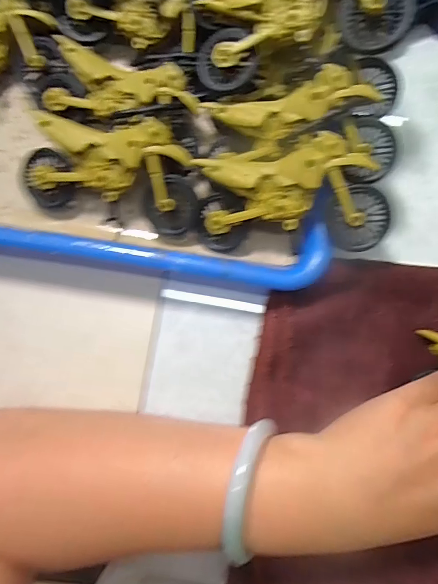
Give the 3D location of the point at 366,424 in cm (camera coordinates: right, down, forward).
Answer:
(7.5, 6.8, 19.4)

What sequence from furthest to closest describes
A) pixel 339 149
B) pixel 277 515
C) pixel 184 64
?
pixel 184 64 → pixel 339 149 → pixel 277 515

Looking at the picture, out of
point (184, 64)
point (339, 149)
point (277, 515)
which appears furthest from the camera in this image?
point (184, 64)

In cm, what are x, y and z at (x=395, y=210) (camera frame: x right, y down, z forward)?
(12.2, -5.7, 26.4)

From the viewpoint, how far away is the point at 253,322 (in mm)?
256

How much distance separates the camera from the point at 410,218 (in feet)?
0.862

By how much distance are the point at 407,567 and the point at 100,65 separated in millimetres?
357

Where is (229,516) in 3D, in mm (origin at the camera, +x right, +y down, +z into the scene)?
(5, 101, 171)

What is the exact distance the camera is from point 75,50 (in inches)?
9.86

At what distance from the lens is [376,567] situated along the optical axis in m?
0.214

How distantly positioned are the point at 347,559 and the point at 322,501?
6.8 centimetres

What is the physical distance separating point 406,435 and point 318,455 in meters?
0.043

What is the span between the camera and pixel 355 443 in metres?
0.190

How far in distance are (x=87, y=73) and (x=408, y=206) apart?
0.760ft

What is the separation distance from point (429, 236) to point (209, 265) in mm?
153

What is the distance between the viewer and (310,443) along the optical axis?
199 mm

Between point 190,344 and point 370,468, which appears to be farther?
point 190,344

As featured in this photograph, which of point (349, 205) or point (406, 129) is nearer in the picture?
point (349, 205)

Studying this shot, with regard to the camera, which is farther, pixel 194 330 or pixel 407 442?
pixel 194 330

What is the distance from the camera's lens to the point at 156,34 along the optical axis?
25.7 cm

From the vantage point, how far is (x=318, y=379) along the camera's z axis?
23.8cm

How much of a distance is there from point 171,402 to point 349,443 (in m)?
0.114

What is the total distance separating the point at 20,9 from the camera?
0.255 meters
